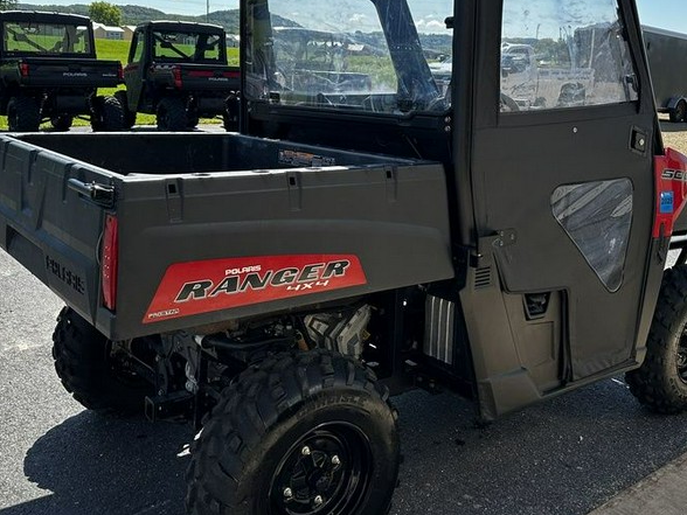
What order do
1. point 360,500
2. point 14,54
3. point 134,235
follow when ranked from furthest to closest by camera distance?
1. point 14,54
2. point 360,500
3. point 134,235

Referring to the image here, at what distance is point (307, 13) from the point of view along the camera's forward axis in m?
3.55

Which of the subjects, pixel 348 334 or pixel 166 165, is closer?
pixel 348 334

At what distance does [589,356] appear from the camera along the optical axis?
339 centimetres

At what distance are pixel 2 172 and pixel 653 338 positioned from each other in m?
2.95

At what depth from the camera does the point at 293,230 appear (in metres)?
2.42

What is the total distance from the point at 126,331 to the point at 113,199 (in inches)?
14.5

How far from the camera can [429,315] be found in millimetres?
3154

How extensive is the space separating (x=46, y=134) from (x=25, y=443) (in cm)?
137

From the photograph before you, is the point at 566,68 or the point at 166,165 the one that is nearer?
the point at 566,68

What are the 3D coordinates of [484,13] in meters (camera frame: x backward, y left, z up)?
(-2.71, -0.49, 0.85)

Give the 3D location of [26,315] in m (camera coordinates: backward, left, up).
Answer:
(-5.15, 2.06, -0.38)

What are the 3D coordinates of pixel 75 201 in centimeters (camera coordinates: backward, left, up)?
(-242, 82, 17)

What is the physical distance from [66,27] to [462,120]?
13878 millimetres

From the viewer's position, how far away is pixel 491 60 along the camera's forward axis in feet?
9.02

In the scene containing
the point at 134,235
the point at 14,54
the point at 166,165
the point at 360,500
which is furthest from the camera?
the point at 14,54

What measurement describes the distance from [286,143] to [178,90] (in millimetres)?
12342

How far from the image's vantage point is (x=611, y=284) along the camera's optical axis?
135 inches

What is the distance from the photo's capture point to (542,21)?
2.96 meters

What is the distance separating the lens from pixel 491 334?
117 inches

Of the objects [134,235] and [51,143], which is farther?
[51,143]

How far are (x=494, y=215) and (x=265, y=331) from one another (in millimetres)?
935

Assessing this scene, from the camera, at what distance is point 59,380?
13.7ft
